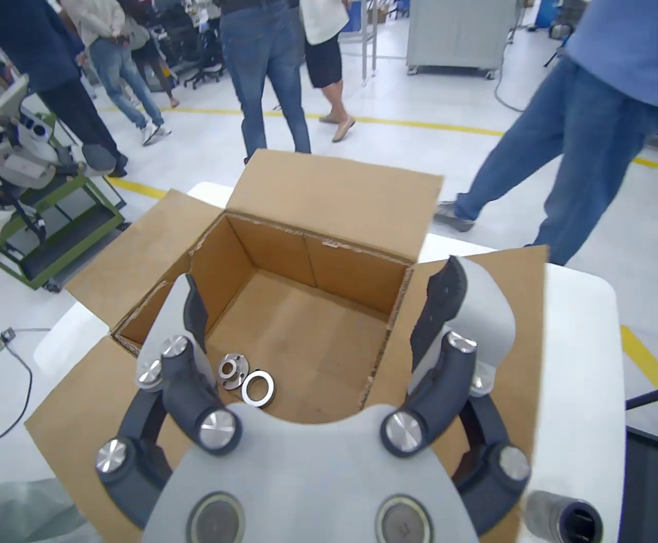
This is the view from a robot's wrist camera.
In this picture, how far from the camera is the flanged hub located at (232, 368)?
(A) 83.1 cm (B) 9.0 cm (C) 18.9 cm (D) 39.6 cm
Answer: D
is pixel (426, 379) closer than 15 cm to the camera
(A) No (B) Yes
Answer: B
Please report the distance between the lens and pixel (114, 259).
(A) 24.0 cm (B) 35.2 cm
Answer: B
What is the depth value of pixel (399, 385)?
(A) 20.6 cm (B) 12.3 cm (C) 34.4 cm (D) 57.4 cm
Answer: A
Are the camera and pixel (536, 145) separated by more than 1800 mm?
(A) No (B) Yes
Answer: A
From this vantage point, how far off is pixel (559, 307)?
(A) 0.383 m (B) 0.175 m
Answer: A
